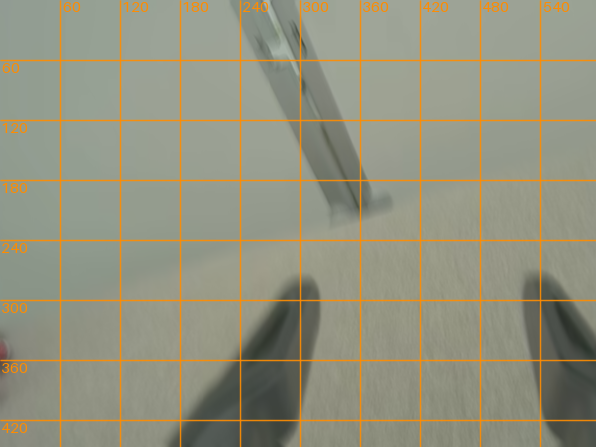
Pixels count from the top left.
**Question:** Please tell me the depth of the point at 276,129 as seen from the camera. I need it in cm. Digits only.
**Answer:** 77.4

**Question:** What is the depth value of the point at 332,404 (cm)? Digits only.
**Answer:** 26.5

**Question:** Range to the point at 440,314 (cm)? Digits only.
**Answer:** 28.7

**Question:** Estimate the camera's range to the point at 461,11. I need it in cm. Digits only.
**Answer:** 64.4

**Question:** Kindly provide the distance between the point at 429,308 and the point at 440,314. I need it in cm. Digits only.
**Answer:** 0.9

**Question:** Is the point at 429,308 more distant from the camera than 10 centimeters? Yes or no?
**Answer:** Yes.

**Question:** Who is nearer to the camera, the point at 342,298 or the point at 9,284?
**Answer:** point at 342,298

